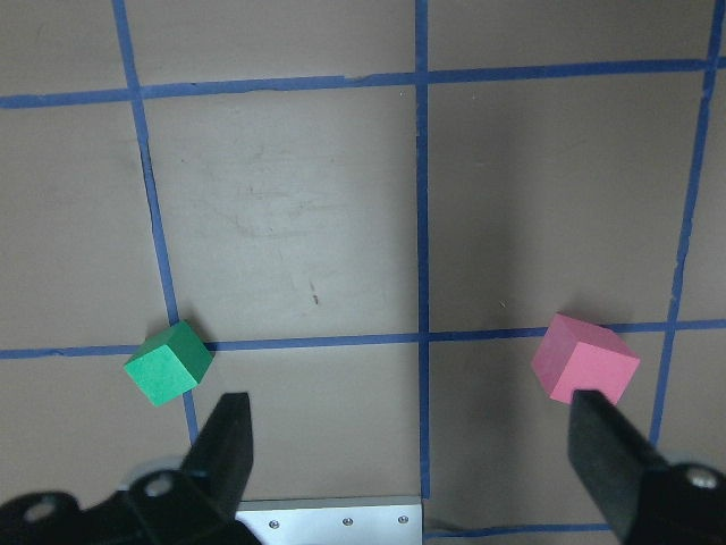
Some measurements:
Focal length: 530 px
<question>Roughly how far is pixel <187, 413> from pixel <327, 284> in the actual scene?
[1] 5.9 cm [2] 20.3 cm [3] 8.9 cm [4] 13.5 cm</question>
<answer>[2] 20.3 cm</answer>
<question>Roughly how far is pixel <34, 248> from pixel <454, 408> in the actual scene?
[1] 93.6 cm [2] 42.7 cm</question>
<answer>[2] 42.7 cm</answer>
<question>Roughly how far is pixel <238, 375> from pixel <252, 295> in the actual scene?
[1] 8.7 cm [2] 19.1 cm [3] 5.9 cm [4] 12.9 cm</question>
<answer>[1] 8.7 cm</answer>
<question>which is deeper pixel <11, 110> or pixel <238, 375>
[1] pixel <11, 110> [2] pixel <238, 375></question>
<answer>[2] pixel <238, 375></answer>
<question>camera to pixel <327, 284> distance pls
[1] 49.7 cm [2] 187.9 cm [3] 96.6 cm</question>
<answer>[1] 49.7 cm</answer>
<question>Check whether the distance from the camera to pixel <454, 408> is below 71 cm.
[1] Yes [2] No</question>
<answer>[1] Yes</answer>
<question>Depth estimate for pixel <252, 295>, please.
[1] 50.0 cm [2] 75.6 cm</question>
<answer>[1] 50.0 cm</answer>
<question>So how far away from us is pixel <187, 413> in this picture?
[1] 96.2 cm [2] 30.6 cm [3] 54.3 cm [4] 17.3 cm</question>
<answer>[3] 54.3 cm</answer>
